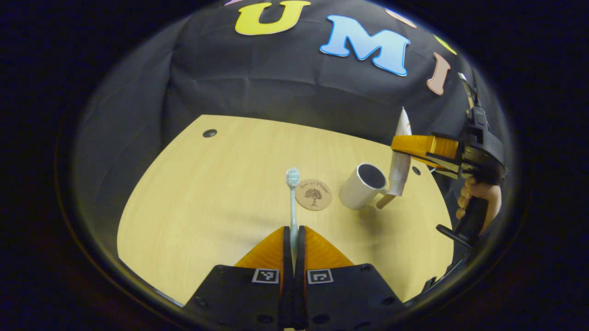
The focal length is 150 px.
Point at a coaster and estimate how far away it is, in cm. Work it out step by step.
Pixel: (314, 194)
Edges: (295, 194), (332, 194)
Apparent size = 332 − 295 = 37 px
Actual size ≈ 9.8 cm
Depth = focal length × actual size ÷ apparent size = 150 × 9.8 ÷ 37 = 39.7 cm
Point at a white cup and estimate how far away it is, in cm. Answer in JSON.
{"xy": [365, 184], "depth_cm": 29.6}
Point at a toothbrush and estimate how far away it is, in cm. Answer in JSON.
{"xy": [293, 175], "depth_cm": 15.7}
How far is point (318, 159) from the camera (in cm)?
48.0
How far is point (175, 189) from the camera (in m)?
0.30
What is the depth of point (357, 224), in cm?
33.0
